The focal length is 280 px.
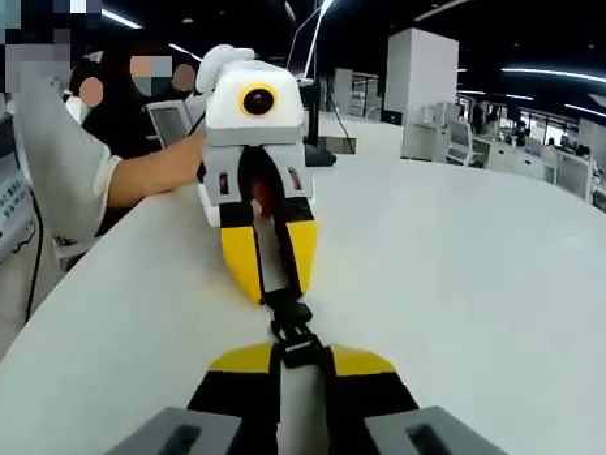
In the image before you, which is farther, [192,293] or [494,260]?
[494,260]

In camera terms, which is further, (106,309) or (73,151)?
(73,151)

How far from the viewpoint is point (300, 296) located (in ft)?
0.56

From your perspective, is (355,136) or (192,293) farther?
(355,136)

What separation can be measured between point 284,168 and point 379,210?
0.558 feet

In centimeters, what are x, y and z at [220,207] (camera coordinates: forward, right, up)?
(18.0, -5.5, 1.3)

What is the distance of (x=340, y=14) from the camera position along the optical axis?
3923mm

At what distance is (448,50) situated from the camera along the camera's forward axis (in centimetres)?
375.5

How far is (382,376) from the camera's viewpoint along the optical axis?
0.09 m

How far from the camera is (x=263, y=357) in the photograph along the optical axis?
3.99 inches

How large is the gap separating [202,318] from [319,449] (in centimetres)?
10.0

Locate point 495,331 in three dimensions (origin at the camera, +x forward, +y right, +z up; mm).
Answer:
(144, 131, -71)

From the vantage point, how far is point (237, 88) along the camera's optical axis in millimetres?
164

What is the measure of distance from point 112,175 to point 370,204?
36.6 cm

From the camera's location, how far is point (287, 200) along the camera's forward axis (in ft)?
0.64

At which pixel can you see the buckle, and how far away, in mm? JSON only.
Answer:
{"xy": [291, 335], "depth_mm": 137}

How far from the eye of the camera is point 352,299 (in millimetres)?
178

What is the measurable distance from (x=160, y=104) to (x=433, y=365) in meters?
1.49
